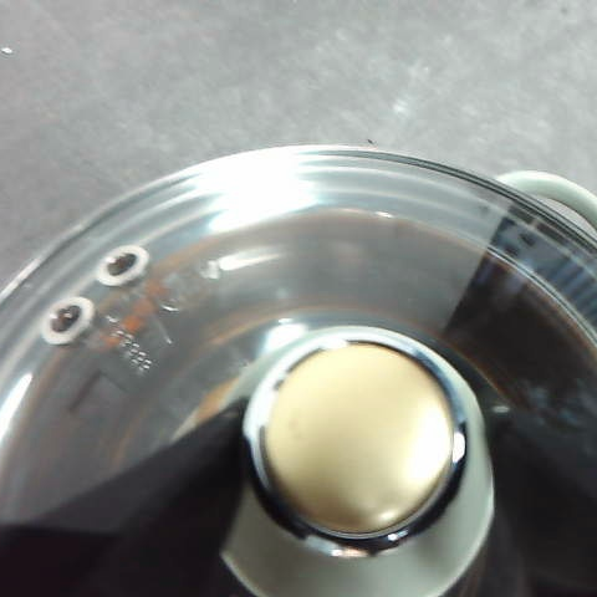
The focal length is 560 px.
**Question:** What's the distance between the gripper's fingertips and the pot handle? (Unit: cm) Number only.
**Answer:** 15.7

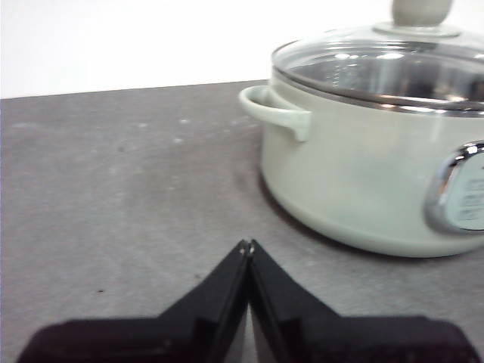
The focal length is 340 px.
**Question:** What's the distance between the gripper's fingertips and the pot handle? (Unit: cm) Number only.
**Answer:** 14.5

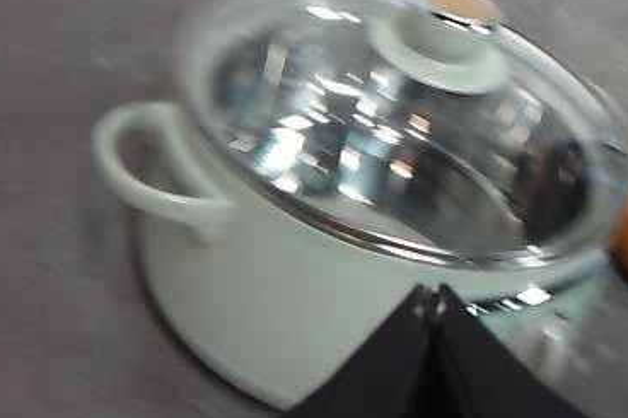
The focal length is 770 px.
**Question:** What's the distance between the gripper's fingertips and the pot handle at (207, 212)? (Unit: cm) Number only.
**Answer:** 20.4

